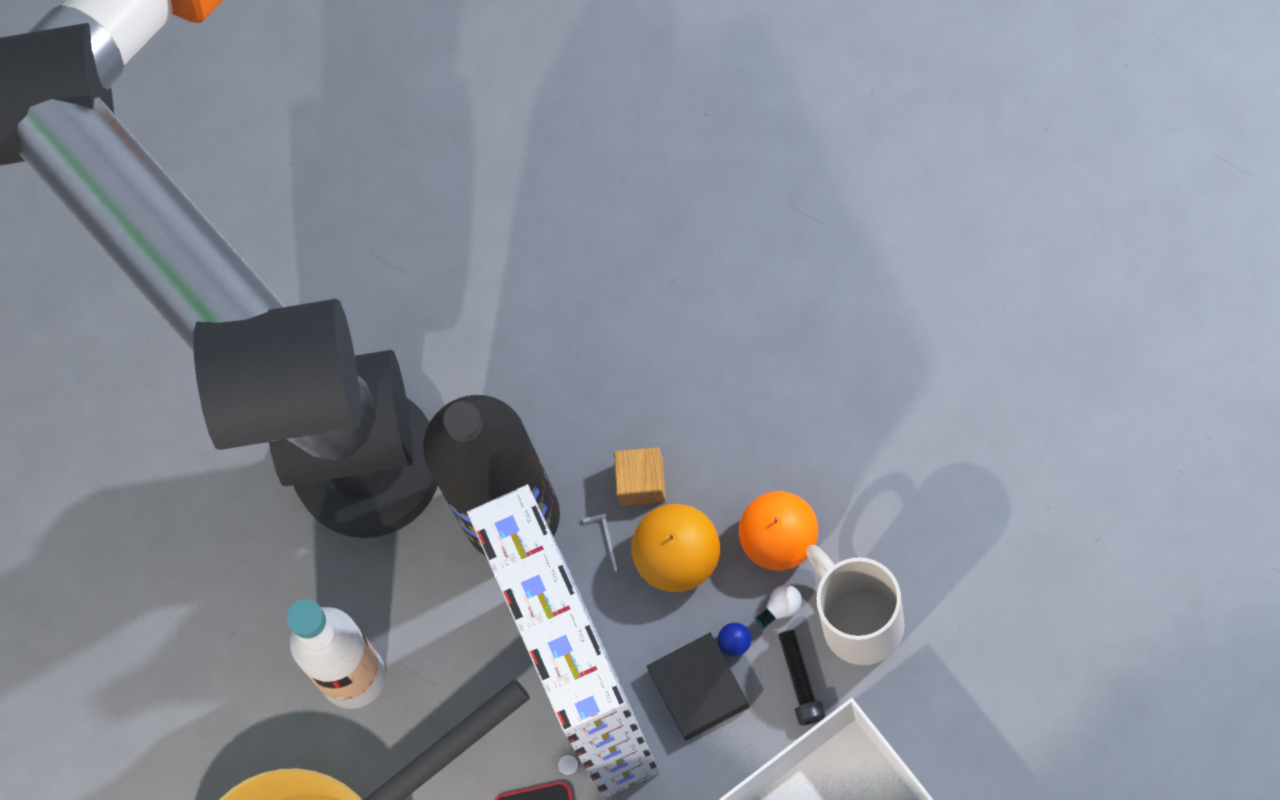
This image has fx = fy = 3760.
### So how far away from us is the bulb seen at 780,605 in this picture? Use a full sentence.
The range from the camera to the bulb seen at 780,605 is 11 feet.

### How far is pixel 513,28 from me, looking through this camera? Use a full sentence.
Measured from the camera, pixel 513,28 is 12 feet away.

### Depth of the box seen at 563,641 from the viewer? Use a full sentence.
The distance between the lens and the box seen at 563,641 is 10 feet.

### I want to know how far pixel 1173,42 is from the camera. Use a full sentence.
In this image, the depth of pixel 1173,42 is roughly 11 feet.

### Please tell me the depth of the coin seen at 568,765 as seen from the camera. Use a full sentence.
The coin seen at 568,765 has a depth from the camera of 11 feet.

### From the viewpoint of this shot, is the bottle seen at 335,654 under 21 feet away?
yes

